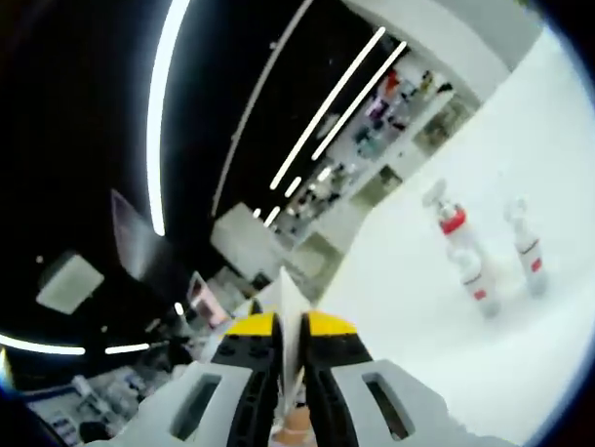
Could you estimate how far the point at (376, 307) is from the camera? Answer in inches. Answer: 17.2 in
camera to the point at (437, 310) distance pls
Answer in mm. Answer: 266 mm
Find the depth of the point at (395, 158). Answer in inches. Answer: 82.5 in
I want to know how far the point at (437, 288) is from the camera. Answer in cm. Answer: 30.5 cm
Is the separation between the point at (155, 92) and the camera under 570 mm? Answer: no
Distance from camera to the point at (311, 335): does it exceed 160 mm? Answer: no
